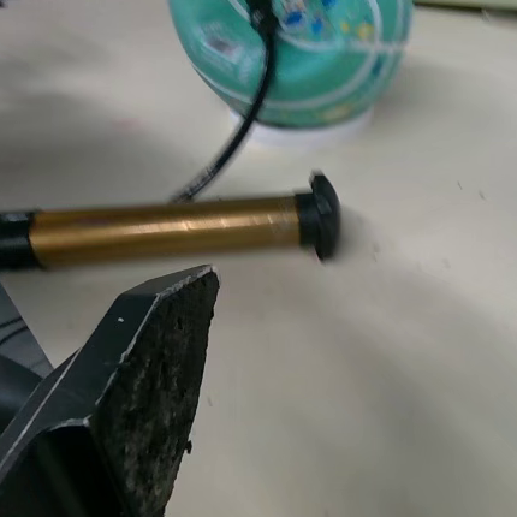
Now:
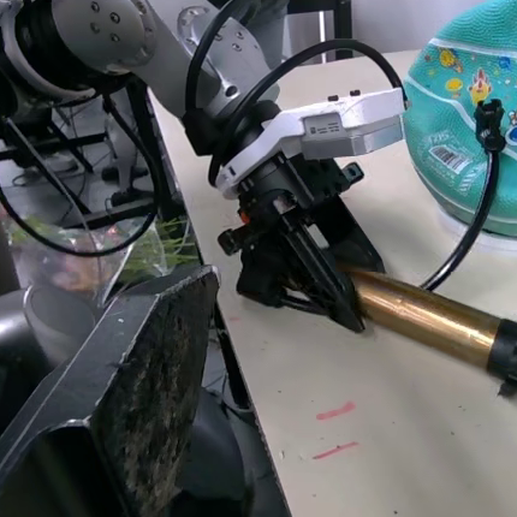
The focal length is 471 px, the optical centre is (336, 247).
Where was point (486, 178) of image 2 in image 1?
[264, 64]
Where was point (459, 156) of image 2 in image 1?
[235, 45]
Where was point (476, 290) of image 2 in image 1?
[277, 182]
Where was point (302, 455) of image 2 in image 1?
hidden
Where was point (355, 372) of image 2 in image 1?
hidden
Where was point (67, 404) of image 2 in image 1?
on the gripper
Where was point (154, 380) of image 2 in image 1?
on the gripper
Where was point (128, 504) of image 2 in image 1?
on the gripper
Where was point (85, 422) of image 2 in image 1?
on the gripper
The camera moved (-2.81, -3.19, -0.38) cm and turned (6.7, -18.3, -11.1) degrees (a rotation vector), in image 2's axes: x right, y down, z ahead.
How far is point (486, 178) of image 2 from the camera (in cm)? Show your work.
Same point in image 1: (264, 64)
Lens distortion: small
Corrected for the turn = (264, 64) rotated by (-6.7, 18.3, 11.1) degrees = (446, 127)
Shift in y = 127 - 178 = -51 px
Pixels from centre = 127 - 247 = -120 px
Depth = (focal length × move down - pixels from centre × move ahead) / shift = (471 × (-3.19) - (-120) × (-0.38)) / (-51) = (-1502.49 - 45.6) / (-51) = -1548.09 / (-51) = 30.4 cm
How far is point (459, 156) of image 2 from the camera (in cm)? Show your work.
Same point in image 1: (235, 45)
Lens distortion: small
Corrected for the turn = (235, 45) rotated by (-6.7, 18.3, 11.1) degrees = (421, 108)
Shift in y = 108 - 156 = -48 px
Pixels from centre = 108 - 247 = -139 px
Depth = (focal length × move down - pixels from centre × move ahead) / shift = (471 × (-3.19) - (-139) × (-0.38)) / (-48) = (-1502.49 - 52.82) / (-48) = -1555.31 / (-48) = 32.4 cm
